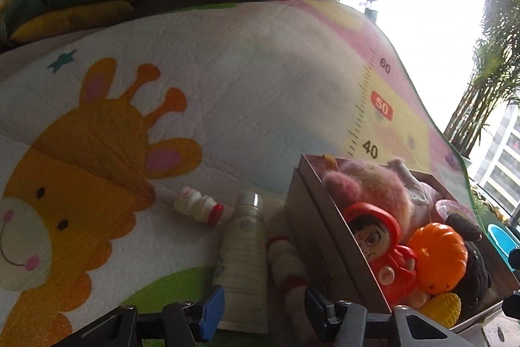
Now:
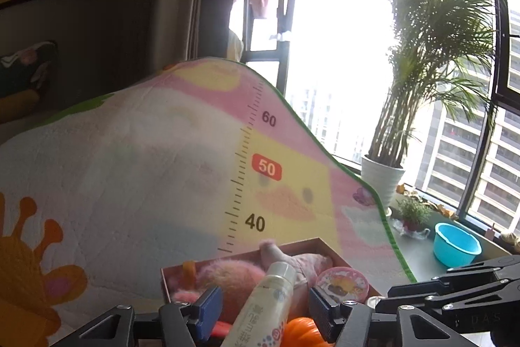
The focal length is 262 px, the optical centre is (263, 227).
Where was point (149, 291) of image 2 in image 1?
[267, 183]
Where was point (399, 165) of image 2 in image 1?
[467, 156]
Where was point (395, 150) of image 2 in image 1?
[467, 139]
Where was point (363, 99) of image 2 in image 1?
[443, 84]
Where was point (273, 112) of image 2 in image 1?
[388, 61]
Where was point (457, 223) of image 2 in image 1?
[508, 230]
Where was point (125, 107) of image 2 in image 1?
[263, 13]
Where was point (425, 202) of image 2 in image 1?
[483, 200]
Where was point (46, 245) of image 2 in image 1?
[162, 113]
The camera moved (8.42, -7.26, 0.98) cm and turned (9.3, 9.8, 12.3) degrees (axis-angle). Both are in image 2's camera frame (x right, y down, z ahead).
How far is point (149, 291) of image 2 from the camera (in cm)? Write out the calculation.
Match in image 1: (267, 183)
Lens distortion: too large to triangulate
Depth by eye ≈ 28.4 cm
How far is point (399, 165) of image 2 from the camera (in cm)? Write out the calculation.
Match in image 1: (467, 156)
Lens distortion: too large to triangulate
Depth by eye ≈ 156.1 cm
